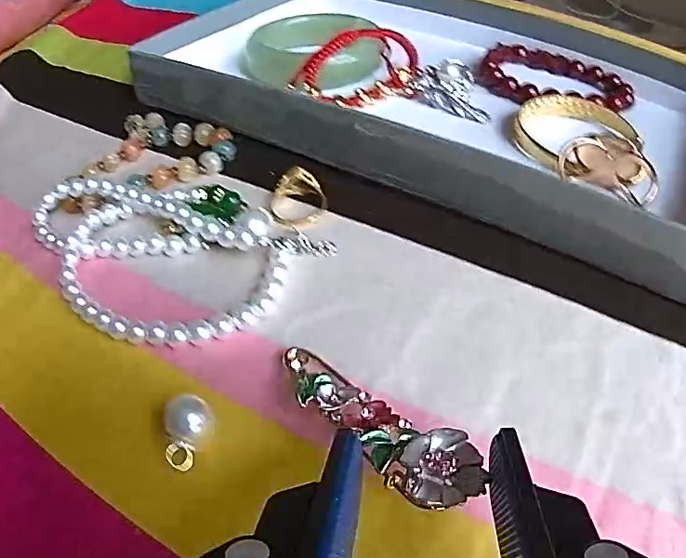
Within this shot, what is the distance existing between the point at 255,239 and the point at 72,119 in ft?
0.569

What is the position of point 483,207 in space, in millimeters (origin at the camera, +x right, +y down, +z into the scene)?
(51, -26, 203)

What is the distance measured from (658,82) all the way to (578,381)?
0.218m

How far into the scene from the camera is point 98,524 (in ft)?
0.434

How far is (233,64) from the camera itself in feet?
1.045

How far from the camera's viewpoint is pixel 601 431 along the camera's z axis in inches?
5.71

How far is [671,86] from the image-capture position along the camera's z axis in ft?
0.904

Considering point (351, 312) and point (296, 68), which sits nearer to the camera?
point (351, 312)

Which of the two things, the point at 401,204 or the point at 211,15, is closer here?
the point at 401,204

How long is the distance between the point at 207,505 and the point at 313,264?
91mm

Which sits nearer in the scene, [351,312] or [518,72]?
[351,312]

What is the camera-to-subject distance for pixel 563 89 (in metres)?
0.294

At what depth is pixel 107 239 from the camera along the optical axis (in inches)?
8.41

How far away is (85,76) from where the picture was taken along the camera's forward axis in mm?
338

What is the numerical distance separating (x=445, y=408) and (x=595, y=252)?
8.1cm

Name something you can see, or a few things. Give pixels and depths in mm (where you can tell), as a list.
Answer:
- loose pearl pendant (187, 424): 143 mm
- grey tray (418, 147): 203 mm
- pearl necklace (157, 270)
- jade bangle (316, 42)
- pastel bead bracelet (178, 147)
- gold ring (296, 190)

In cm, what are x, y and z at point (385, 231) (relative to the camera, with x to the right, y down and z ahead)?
(1.5, -1.8, 20.9)

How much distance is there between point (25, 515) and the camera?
133 mm
